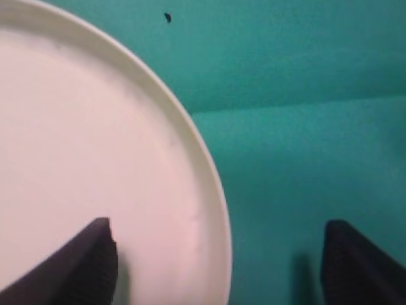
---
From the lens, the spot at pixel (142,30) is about 18.4 centimeters away.
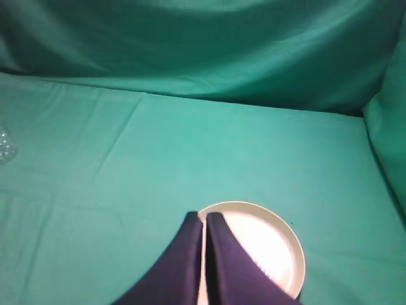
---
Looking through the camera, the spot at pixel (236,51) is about 70.2 centimeters away.
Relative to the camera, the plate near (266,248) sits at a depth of 47.8 centimeters.
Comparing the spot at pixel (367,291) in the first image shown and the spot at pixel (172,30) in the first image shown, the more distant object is the spot at pixel (172,30) in the first image shown.
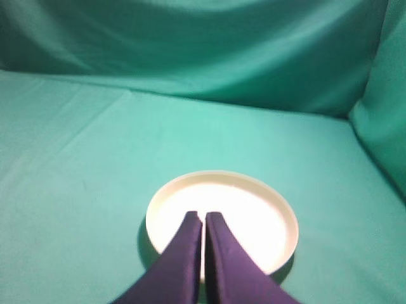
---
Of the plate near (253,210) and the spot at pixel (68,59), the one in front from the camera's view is the plate near (253,210).
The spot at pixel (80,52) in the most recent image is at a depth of 79.6 centimeters.
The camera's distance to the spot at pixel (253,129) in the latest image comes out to 63.7 centimeters.
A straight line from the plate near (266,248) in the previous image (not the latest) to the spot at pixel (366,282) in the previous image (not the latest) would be 14.3 centimeters long.
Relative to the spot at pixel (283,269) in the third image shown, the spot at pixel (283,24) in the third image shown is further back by 30.2 centimeters.
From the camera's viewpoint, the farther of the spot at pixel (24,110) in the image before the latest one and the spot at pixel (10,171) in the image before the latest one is the spot at pixel (24,110) in the image before the latest one.
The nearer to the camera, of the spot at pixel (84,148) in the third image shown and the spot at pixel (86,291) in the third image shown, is the spot at pixel (86,291) in the third image shown.
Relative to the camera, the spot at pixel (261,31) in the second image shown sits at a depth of 65.8 centimeters.
